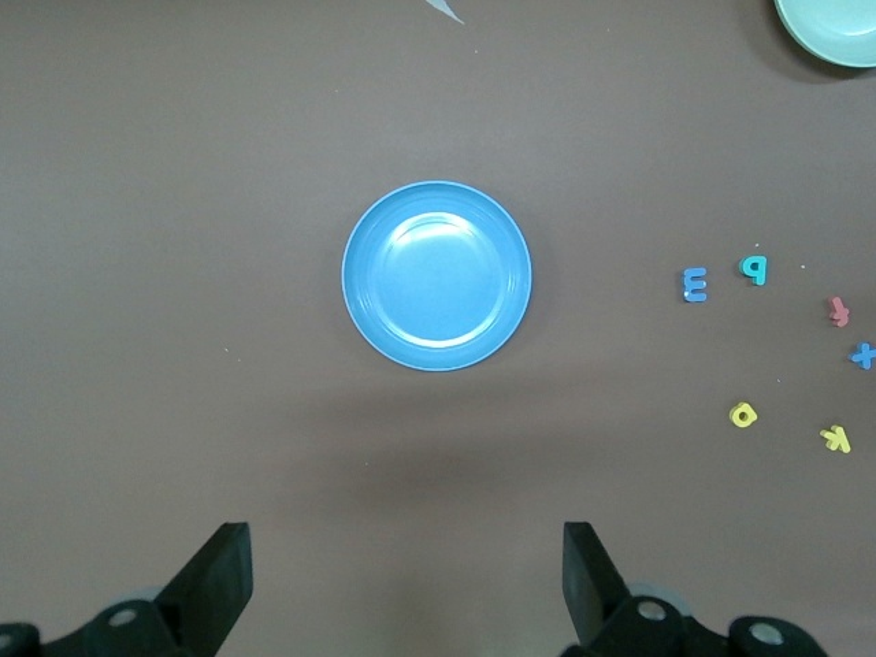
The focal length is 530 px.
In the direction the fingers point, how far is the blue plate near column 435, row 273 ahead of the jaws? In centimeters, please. 41.4 centimeters.
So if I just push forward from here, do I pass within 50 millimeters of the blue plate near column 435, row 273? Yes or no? No.
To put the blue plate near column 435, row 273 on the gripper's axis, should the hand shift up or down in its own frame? Up.
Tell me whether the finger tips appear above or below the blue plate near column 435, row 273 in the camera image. Below.
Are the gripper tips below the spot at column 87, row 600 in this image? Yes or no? No.
